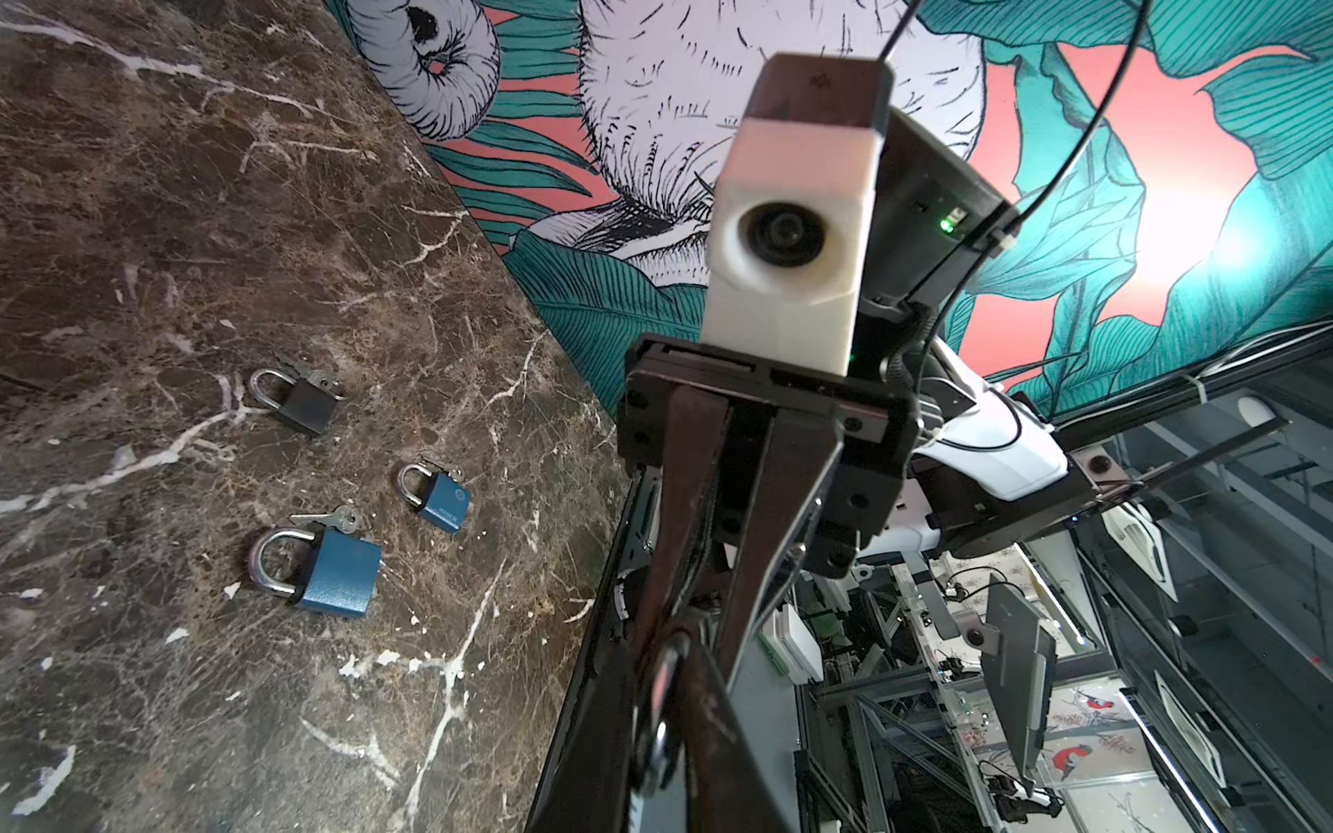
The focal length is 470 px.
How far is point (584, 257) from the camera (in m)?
0.70
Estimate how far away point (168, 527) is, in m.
0.25
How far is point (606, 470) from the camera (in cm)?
64.5
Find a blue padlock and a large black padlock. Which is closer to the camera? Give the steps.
Blue padlock: at (446, 501), depth ≈ 38.8 cm
Large black padlock: at (316, 394), depth ≈ 33.4 cm
Compare the depths: 33.4 < 38.8
Closer to the camera: large black padlock
